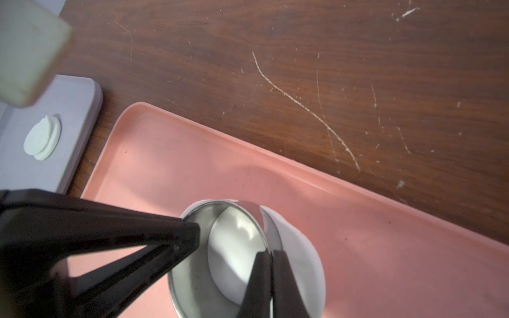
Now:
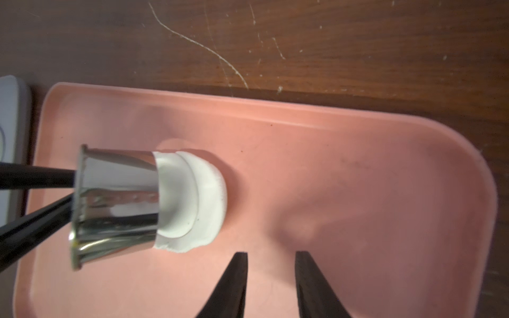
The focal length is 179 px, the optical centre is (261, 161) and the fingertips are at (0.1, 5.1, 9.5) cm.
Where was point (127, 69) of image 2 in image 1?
[215, 107]
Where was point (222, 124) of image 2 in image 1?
[324, 201]
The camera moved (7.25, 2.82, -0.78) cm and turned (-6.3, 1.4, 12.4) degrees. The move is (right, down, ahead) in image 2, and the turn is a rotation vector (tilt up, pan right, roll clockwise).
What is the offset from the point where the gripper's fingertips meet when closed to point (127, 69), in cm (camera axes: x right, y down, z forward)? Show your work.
Same point in image 1: (215, 107)
Lens distortion: small
Corrected for the turn = (215, 107) rotated by (6.3, -1.4, -12.4) degrees = (195, 97)
Parallax in x = 195 - 127 = 68 px
Pixels from centre = 195 - 261 = -66 px
Depth = (focal length · move right - pixels from centre · move ahead) / parallax = (179 · 7.25 - (-66) · (-0.78)) / 68 = (1297.75 - 51.48) / 68 = 1246.27 / 68 = 18.3 cm
Right of the camera ≈ -13.9 cm
Down from the camera ≈ -8.9 cm
Offset = (right, down, depth) - fingertips = (-13.9, -8.9, 18.3) - (0.1, 5.1, 9.5) = (-14.0, -14.0, 8.8) cm
Between the fingers? no
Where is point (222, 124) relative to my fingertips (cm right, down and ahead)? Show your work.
Same point in image 1: (324, 201)
Lens distortion: small
Corrected for the turn = (324, 201) rotated by (6.3, -1.4, -12.4) degrees = (323, 167)
Parallax in x = 323 - 222 = 101 px
Pixels from centre = 323 - 261 = 62 px
Depth = (focal length · move right - pixels from centre · move ahead) / parallax = (179 · 7.25 - 62 · (-0.78)) / 101 = (1297.75 - (-48.36)) / 101 = 1346.11 / 101 = 13.3 cm
Right of the camera ≈ -3.0 cm
Down from the camera ≈ -2.6 cm
Offset = (right, down, depth) - fingertips = (-3.0, -2.6, 13.3) - (0.1, 5.1, 9.5) = (-3.1, -7.7, 3.8) cm
Between the fingers? no
